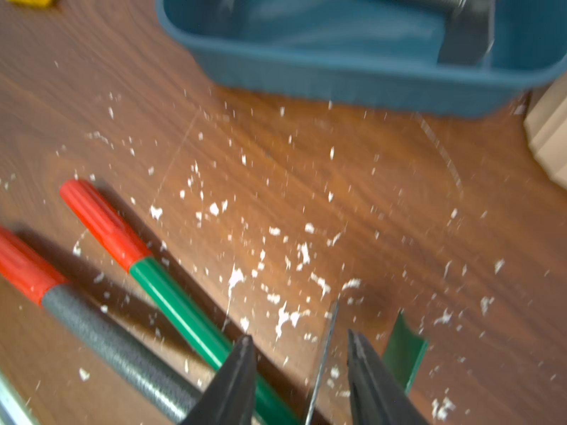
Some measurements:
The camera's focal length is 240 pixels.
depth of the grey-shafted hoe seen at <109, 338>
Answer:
18.7 cm
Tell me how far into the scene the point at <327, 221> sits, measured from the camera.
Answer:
23.2 cm
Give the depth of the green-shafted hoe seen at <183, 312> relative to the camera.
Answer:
20.1 cm
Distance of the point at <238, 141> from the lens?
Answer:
26.3 cm
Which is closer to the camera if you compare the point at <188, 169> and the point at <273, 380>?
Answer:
The point at <273, 380>
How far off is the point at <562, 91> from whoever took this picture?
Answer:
18.2 cm
